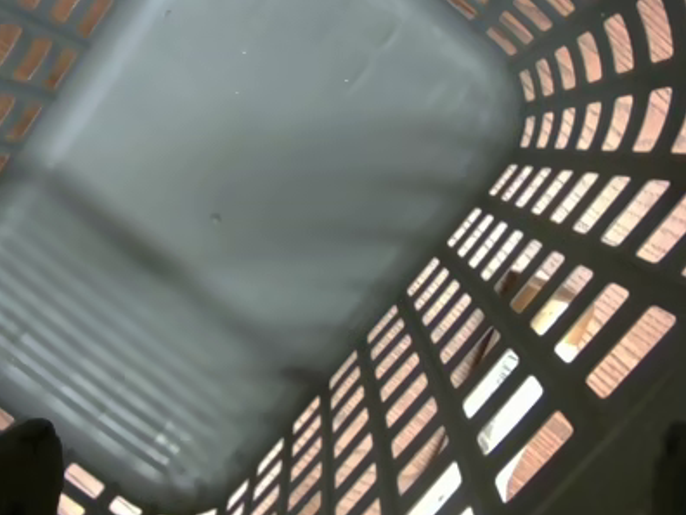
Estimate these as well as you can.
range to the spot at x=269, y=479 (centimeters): 32
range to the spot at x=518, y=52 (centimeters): 30
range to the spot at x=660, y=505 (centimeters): 9
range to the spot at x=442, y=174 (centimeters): 34
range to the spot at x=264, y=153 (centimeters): 34
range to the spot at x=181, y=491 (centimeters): 37
